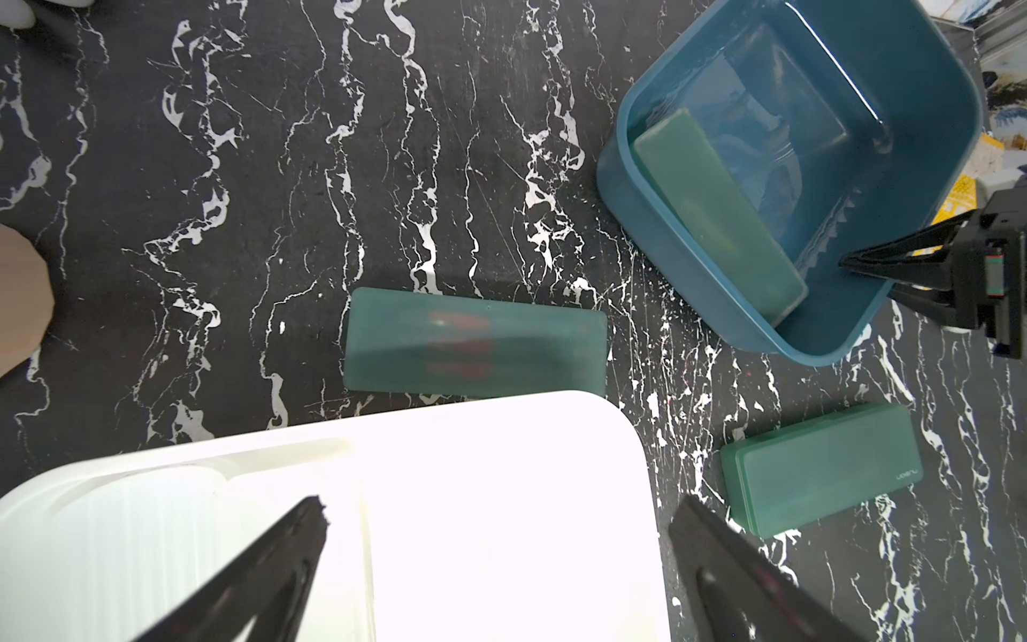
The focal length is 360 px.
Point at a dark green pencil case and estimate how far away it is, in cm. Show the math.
Pixel: (474, 347)
Edge pixels: (344, 338), (606, 355)
Span in pixels = √((606 − 344)² + (355 − 338)²) = 263 px
Actual span ≈ 19.6 cm
Distance = focal length × actual span ÷ span in pixels = 360 × 19.6 ÷ 263 = 26.8 cm
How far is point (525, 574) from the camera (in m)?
0.264
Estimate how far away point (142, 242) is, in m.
0.248
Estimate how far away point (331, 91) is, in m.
0.285
